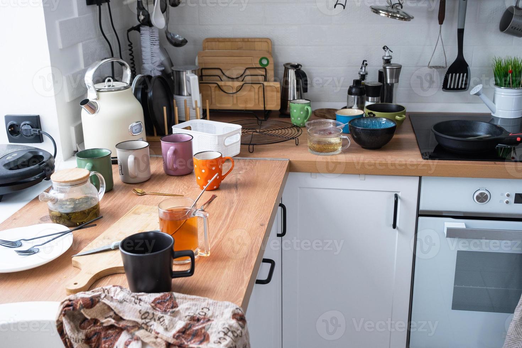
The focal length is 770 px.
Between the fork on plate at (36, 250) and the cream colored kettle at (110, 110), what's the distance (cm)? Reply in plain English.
A string stretched from the fork on plate at (36, 250) to the cream colored kettle at (110, 110) would measure 54.1 cm.
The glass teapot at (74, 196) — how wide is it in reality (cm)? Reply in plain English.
The real-world width of the glass teapot at (74, 196) is close to 13.8 cm.
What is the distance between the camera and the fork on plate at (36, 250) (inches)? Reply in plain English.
The camera is separated from the fork on plate at (36, 250) by 58.9 in.
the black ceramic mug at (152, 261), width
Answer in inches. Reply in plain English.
Edge to edge, the black ceramic mug at (152, 261) spans 4.3 in.
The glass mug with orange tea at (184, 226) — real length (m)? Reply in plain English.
Measured end to end, the glass mug with orange tea at (184, 226) is approximately 0.125 m.
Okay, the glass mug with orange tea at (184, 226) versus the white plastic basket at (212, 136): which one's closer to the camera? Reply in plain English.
For the glass mug with orange tea at (184, 226) versus the white plastic basket at (212, 136), closer to the camera is the glass mug with orange tea.
